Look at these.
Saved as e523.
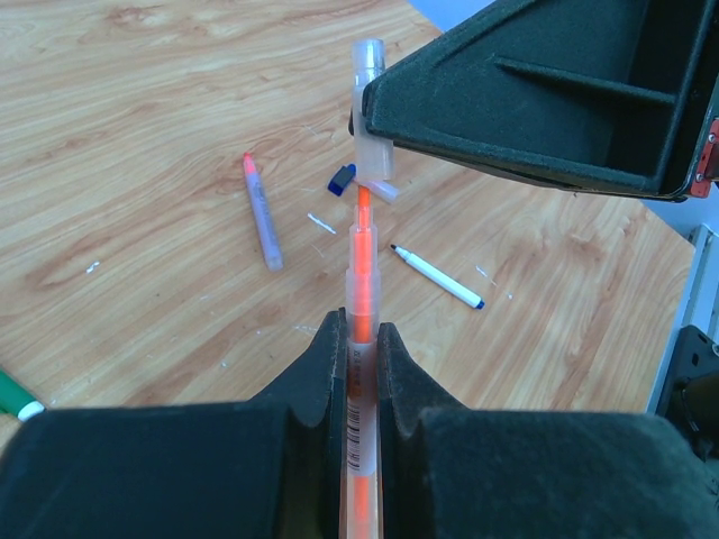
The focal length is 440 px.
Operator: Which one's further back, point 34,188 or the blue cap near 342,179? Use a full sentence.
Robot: As for point 34,188 and the blue cap near 342,179, the farther away is the blue cap near 342,179.
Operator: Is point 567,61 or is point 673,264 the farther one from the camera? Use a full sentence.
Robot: Depth comparison of point 567,61 and point 673,264: the farther is point 673,264.
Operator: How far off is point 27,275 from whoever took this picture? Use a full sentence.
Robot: The camera sees point 27,275 at a depth of 24.4 cm.
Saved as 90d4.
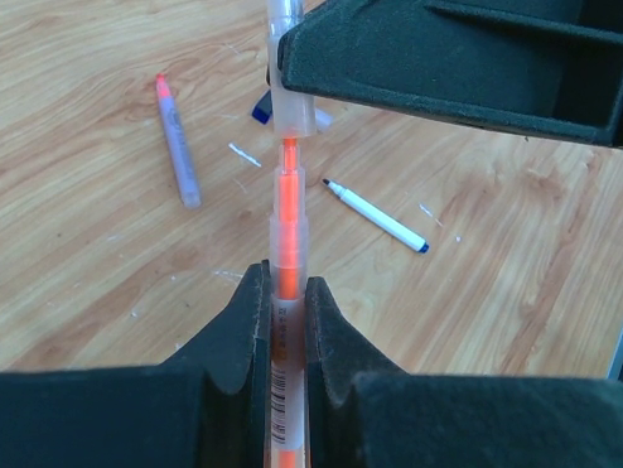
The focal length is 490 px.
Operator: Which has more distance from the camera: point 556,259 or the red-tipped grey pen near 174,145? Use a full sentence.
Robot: Comparing point 556,259 and the red-tipped grey pen near 174,145, the more distant object is point 556,259.
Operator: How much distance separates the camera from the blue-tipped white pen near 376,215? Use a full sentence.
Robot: The blue-tipped white pen near 376,215 is at a depth of 34.5 cm.
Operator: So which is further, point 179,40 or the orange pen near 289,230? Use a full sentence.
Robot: Of the pair point 179,40 and the orange pen near 289,230, the one farther out is point 179,40.
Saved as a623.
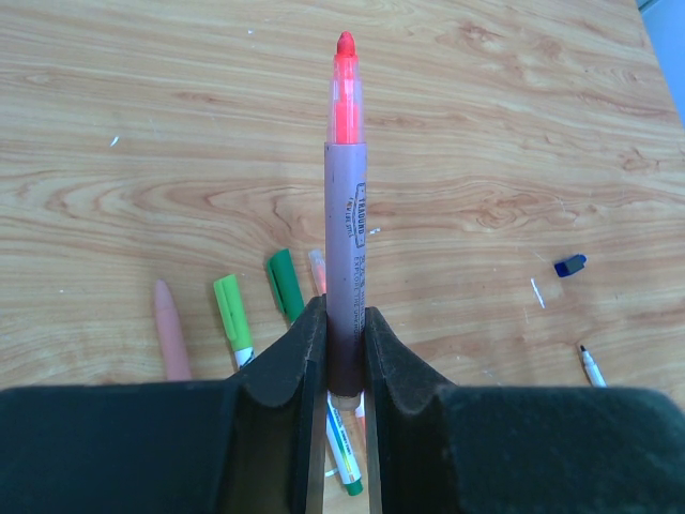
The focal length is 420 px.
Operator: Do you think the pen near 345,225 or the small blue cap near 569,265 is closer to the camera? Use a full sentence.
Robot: Comparing the pen near 345,225 with the small blue cap near 569,265, the nearer to the camera is the pen.
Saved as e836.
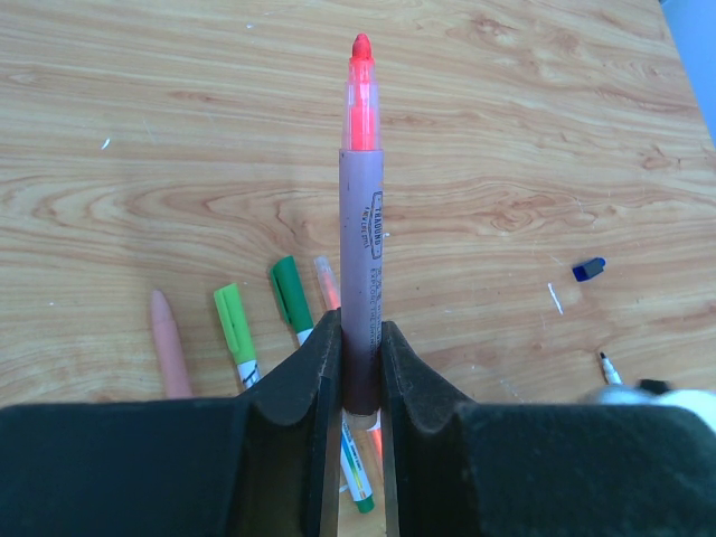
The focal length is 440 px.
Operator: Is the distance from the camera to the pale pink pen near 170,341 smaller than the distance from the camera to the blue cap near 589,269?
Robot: yes
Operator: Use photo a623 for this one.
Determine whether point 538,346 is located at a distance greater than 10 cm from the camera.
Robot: yes
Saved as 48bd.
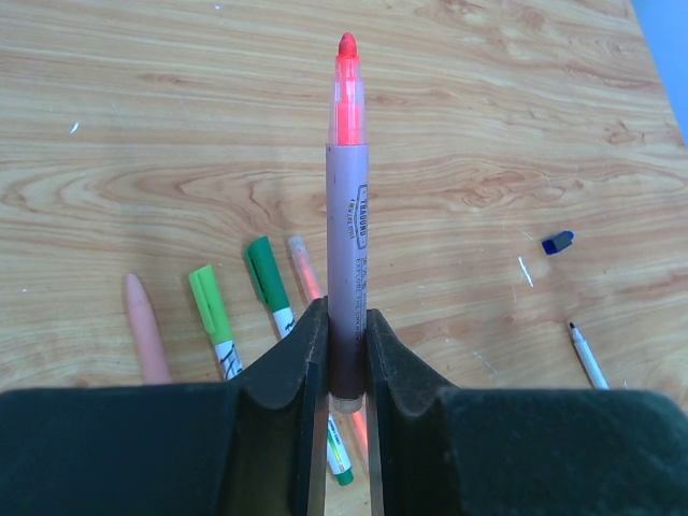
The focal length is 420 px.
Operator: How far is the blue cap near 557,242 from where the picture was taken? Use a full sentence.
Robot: The camera depth at the blue cap near 557,242 is 35.3 cm.
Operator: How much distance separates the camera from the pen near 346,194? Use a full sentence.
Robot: Relative to the camera, the pen near 346,194 sits at a depth of 10.6 cm.
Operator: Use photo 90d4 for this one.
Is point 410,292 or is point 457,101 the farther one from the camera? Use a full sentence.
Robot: Of point 410,292 and point 457,101, the one with the larger depth is point 410,292.
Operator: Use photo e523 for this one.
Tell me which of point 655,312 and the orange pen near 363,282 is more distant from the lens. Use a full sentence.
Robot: Comparing point 655,312 with the orange pen near 363,282, the object at greater depth is point 655,312.
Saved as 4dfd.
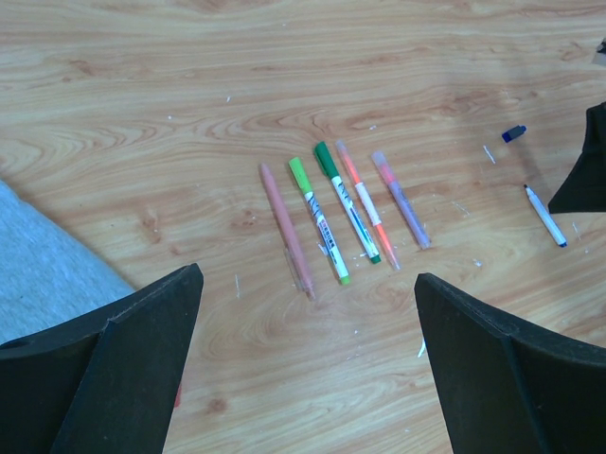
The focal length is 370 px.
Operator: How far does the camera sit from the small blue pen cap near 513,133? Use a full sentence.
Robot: The small blue pen cap near 513,133 is at a depth of 46.5 cm.
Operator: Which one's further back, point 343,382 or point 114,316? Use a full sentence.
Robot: In terms of distance to the camera, between point 343,382 and point 114,316 the larger belongs to point 343,382.
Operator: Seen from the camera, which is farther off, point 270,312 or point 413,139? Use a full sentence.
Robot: As for point 270,312 and point 413,139, the farther away is point 413,139.
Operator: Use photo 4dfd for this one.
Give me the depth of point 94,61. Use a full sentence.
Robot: Looking through the camera, point 94,61 is about 37.1 cm away.
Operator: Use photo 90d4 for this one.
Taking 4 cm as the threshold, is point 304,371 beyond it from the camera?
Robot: yes
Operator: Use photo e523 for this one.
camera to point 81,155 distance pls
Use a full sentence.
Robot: Point 81,155 lies at roughly 29.6 cm from the camera.
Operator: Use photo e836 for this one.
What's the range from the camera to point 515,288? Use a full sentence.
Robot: The camera is separated from point 515,288 by 32.9 cm.
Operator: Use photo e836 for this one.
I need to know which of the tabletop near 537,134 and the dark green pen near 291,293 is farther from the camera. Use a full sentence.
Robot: As for the tabletop near 537,134 and the dark green pen near 291,293, the farther away is the tabletop.
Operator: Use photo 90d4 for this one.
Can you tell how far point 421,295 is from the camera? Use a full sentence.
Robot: The photo places point 421,295 at a depth of 33.6 cm.
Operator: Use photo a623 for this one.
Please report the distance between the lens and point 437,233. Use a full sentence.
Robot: Looking through the camera, point 437,233 is about 31.4 cm away.
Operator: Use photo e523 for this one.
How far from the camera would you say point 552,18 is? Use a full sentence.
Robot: Point 552,18 has a depth from the camera of 11.1 cm.
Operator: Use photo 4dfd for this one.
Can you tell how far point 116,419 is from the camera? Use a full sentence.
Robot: In camera coordinates, point 116,419 has a depth of 8.7 cm.
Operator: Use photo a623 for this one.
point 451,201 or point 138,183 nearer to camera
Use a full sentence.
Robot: Of point 451,201 and point 138,183, nearest the camera position is point 138,183.
